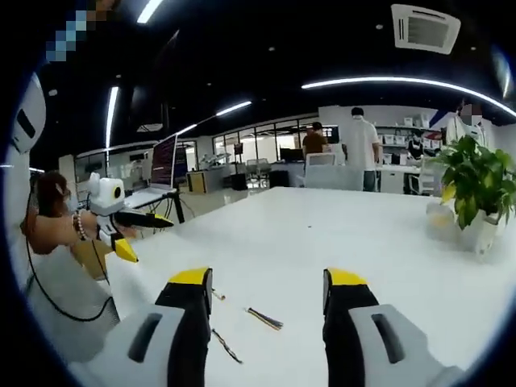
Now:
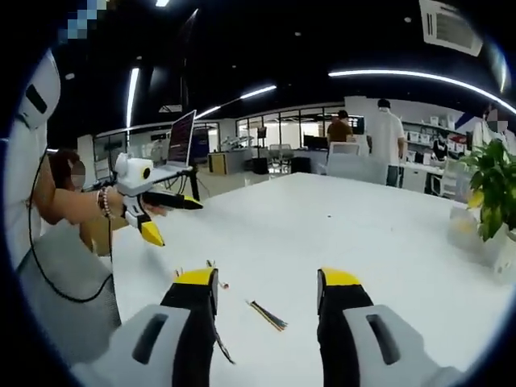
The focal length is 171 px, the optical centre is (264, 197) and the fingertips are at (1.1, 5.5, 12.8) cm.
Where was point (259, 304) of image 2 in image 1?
[255, 310]
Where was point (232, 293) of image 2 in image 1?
[230, 303]
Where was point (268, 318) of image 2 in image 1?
[265, 320]
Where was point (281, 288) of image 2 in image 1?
[273, 294]
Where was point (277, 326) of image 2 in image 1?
[274, 327]
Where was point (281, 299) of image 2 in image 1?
[275, 304]
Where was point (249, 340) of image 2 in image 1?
[251, 341]
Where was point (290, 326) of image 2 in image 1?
[286, 325]
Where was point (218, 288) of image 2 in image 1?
[215, 297]
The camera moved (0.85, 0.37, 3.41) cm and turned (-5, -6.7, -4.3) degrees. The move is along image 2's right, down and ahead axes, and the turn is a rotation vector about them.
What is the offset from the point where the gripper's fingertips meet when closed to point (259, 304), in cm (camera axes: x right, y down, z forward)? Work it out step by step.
In image 1: (255, 310)
Lens distortion: too large to triangulate
Depth ≈ 22.7 cm
Right of the camera ≈ -0.8 cm
Down from the camera ≈ 16.6 cm
From the fingertips = (right, down, depth) − fingertips = (-0.8, 16.6, 22.7) − (1.1, 5.5, 12.8) = (-1.9, 11.1, 9.9) cm
Would closing now pinch that exact spot? no
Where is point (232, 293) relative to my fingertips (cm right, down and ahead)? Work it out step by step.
In image 1: (230, 303)
Lens distortion: too large to triangulate
Depth ≈ 25.0 cm
Right of the camera ≈ -5.3 cm
Down from the camera ≈ 16.0 cm
From the fingertips = (right, down, depth) − fingertips = (-5.3, 16.0, 25.0) − (1.1, 5.5, 12.8) = (-6.4, 10.5, 12.2) cm
Would closing now pinch that exact spot? no
